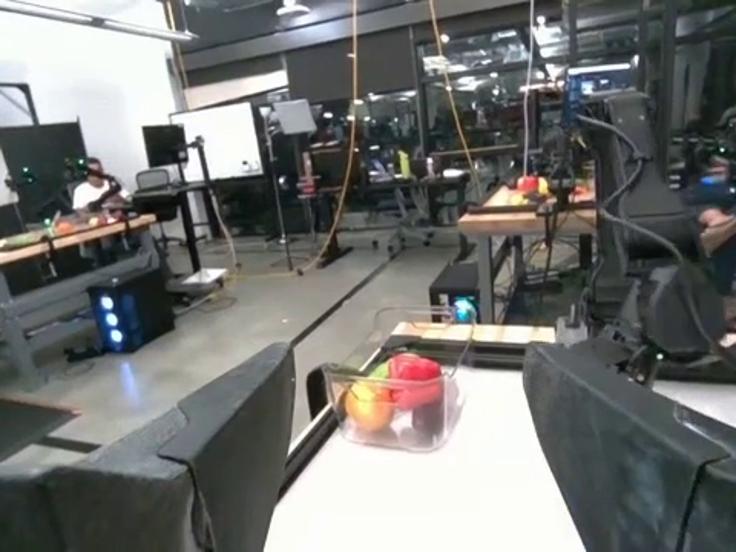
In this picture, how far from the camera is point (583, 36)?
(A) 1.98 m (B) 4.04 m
B
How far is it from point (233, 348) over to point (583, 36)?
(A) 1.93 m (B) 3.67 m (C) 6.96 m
B
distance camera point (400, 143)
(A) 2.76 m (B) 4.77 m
B
